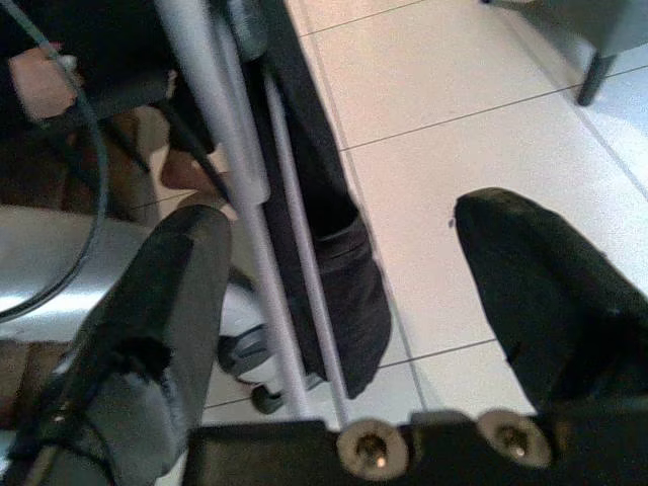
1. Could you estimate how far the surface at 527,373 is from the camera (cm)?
About 7.5 centimetres.
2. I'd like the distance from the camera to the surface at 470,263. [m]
Roughly 0.096 metres.
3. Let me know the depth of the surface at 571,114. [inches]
The camera is 37.7 inches from the surface at 571,114.
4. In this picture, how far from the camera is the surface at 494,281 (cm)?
It's roughly 8.4 centimetres from the lens.
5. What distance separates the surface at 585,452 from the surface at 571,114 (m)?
approx 1.119 metres
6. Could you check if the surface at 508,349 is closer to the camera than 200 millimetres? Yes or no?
Yes
